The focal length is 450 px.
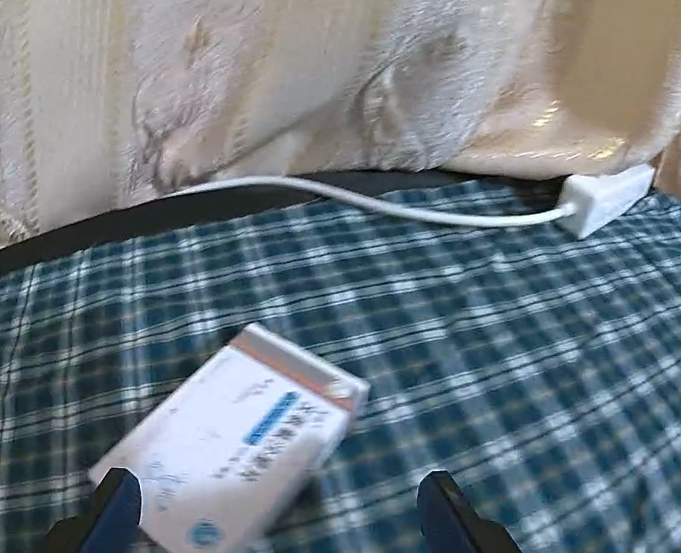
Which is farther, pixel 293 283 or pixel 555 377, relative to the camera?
pixel 293 283

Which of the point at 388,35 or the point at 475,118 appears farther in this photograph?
the point at 475,118

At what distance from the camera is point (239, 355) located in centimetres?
18.6

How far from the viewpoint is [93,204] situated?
0.298m

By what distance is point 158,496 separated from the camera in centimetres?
13.2

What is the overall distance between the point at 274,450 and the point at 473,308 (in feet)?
0.482

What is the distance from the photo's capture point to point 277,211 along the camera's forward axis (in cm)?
31.8

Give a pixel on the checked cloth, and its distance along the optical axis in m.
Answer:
(529, 371), 0.216 m

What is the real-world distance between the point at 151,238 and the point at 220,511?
8.28 inches

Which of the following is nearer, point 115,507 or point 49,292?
point 115,507

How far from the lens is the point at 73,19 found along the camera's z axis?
0.209 m

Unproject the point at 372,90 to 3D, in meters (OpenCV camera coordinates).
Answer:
(0.024, -0.125, 0.282)

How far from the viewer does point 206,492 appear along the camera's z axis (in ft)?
0.444

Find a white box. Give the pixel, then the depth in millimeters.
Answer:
(227, 465), 145 millimeters

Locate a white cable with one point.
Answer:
(347,200)

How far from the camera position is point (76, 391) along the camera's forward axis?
0.608ft

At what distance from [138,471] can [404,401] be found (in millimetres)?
119

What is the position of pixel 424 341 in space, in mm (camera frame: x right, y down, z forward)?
(44, 33, 227)

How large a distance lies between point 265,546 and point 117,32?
291mm

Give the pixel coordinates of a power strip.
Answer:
(605, 197)

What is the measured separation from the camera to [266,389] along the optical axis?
0.173 meters
